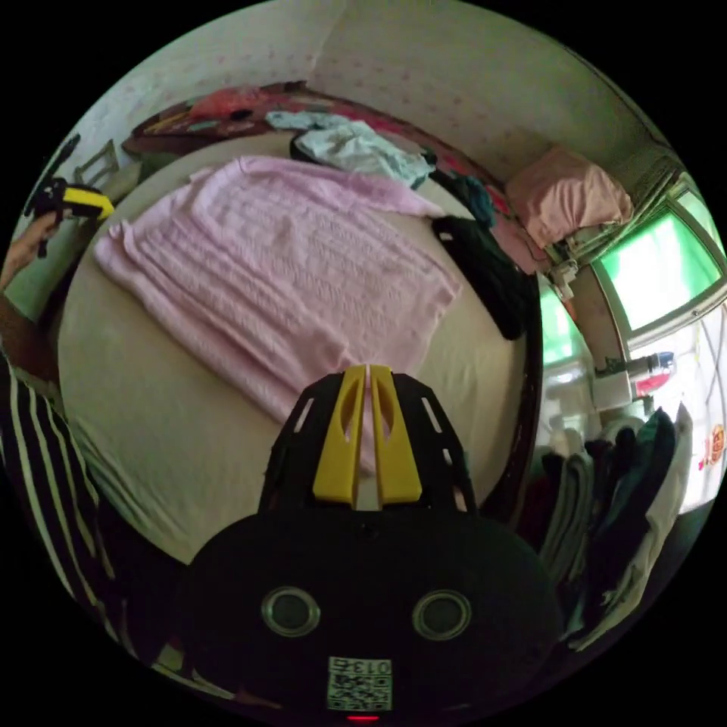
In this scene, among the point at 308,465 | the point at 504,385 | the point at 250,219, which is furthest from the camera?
the point at 504,385

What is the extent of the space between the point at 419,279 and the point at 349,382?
9.94 inches

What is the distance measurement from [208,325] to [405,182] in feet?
1.416

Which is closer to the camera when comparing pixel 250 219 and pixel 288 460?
pixel 288 460

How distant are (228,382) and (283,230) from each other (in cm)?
21.1

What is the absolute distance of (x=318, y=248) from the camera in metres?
0.252

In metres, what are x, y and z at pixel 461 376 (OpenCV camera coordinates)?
(0.133, 0.009, 0.278)

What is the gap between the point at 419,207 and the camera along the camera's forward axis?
1.106ft

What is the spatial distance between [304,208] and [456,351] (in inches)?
12.42

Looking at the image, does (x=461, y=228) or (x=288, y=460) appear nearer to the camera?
(x=288, y=460)

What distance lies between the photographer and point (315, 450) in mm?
72

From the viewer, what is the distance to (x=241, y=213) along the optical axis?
0.748 ft

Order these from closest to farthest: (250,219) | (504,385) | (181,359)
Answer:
(181,359), (250,219), (504,385)

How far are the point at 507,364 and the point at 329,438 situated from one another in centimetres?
36.5

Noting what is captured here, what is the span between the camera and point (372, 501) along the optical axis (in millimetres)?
200

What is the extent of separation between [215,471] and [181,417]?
6.2 cm

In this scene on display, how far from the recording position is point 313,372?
20.9cm

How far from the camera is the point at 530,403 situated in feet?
0.955

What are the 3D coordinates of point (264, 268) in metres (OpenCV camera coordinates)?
(-0.120, -0.121, 0.220)

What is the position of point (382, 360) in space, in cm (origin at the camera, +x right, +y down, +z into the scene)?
(1.9, -1.2, 24.0)

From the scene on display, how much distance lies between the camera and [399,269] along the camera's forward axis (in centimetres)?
28.6

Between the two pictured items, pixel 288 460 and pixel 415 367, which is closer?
pixel 288 460

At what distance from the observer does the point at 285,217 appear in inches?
9.81
